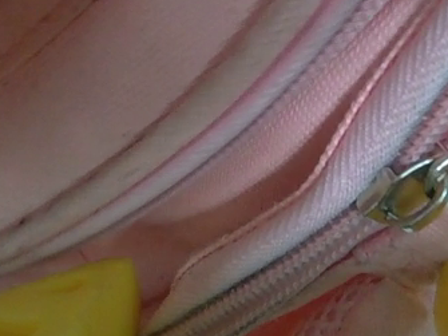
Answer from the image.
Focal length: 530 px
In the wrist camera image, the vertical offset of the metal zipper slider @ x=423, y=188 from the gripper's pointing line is 21 mm up.
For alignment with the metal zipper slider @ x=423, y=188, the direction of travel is right.
